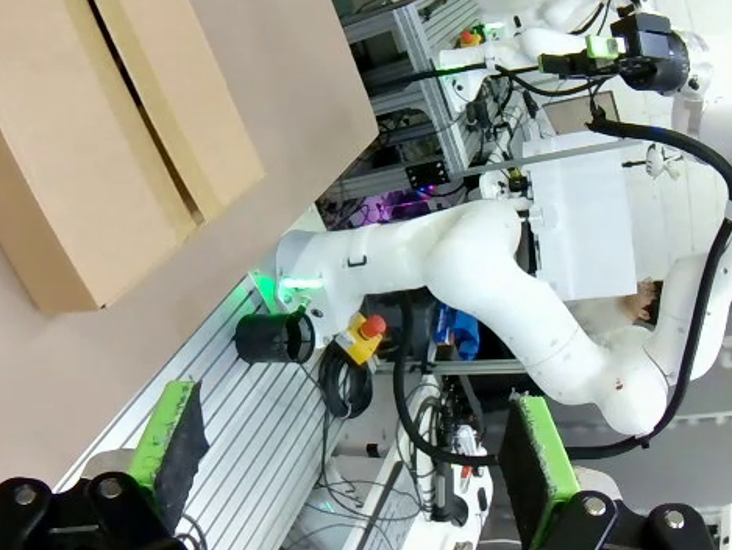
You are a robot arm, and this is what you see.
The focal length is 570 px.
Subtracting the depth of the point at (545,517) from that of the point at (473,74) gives 1628 mm.
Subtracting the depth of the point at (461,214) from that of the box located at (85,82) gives -458 mm.
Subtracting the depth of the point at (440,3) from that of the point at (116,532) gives -1807 mm.
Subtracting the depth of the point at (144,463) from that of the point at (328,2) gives 817 mm.
